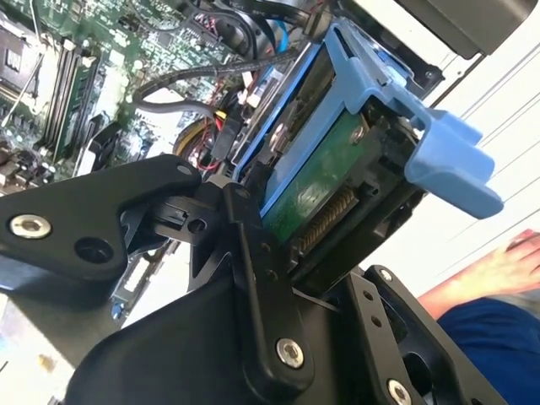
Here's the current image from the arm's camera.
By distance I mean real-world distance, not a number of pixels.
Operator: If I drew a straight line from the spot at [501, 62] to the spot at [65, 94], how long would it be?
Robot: 17.0 inches
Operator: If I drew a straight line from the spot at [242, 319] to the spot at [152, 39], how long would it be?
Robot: 12.8 inches
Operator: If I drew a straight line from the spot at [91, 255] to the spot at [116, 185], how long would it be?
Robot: 1.0 inches
